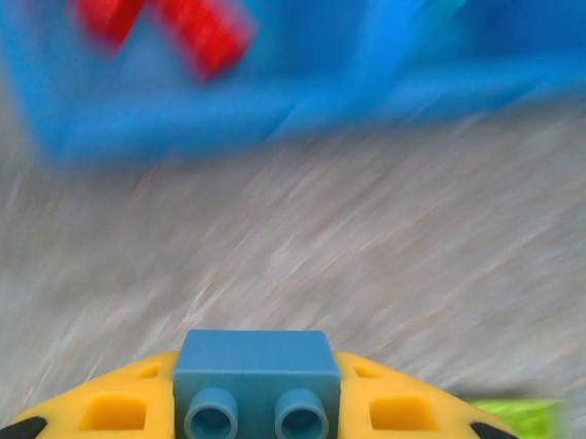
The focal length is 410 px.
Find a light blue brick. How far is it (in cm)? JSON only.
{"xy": [268, 384], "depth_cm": 7.0}
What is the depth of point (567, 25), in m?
0.24
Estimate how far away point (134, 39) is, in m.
0.23
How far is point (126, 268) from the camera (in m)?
0.22
